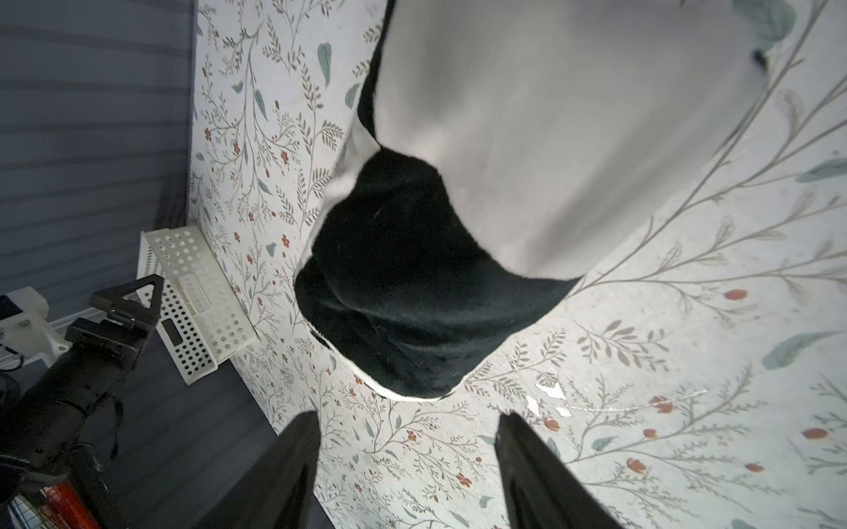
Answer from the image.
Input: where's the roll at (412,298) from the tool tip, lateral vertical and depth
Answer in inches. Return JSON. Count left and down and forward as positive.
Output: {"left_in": 0.1, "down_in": 0.0, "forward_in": 2.8}
